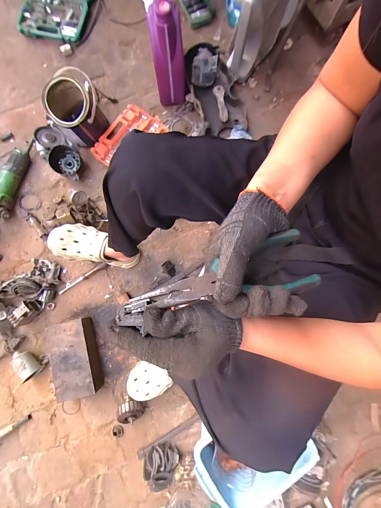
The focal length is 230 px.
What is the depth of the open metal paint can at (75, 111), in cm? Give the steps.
Endpoints: (49, 80), (103, 133)
Physical size ≈ 24.0 cm
Size in pixels = √((103 - 49)² + (133 - 80)²) = 76 px
Depth = focal length · physical size / size in pixels = 230 · 24.0 / 76 = 72.6 cm
